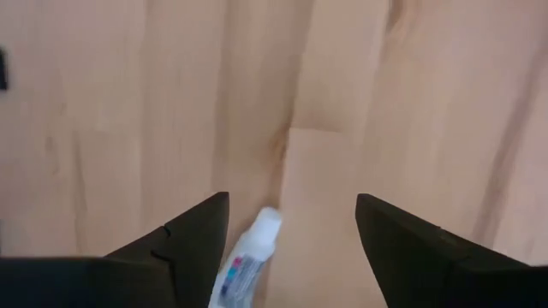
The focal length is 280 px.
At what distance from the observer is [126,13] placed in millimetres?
161

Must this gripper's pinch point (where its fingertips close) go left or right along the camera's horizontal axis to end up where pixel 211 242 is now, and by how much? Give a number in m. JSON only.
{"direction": "left", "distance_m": 0.028}

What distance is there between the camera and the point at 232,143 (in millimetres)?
175

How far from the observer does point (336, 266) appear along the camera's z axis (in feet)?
0.63

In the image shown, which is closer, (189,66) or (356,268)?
(189,66)

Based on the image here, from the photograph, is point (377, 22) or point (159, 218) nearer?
point (377, 22)

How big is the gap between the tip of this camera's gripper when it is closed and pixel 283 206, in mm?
75

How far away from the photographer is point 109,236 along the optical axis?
19.2cm

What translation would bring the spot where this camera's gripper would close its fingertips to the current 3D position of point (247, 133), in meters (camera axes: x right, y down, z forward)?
(-0.025, -0.033, 0.064)

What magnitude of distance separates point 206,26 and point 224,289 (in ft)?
0.53

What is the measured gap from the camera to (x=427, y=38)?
15.8 cm

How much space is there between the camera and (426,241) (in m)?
0.07

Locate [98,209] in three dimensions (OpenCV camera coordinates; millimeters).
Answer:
(-117, 36, 188)

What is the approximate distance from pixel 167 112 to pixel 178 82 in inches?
0.78

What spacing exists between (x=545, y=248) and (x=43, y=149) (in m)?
0.34

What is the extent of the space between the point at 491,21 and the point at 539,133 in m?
0.07

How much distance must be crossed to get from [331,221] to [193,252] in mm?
131

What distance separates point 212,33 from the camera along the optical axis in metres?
0.16

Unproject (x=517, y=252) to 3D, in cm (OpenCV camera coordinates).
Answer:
(16.5, 6.4, 18.4)

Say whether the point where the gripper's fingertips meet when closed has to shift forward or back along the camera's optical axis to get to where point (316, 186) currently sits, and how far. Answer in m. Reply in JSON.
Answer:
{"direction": "forward", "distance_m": 0.070}

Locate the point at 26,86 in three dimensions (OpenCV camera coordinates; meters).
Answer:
(-0.153, -0.044, 0.172)

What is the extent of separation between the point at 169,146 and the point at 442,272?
15.8 cm

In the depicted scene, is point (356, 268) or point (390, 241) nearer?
point (390, 241)

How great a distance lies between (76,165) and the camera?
0.18 m

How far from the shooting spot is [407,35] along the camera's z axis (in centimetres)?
15.8
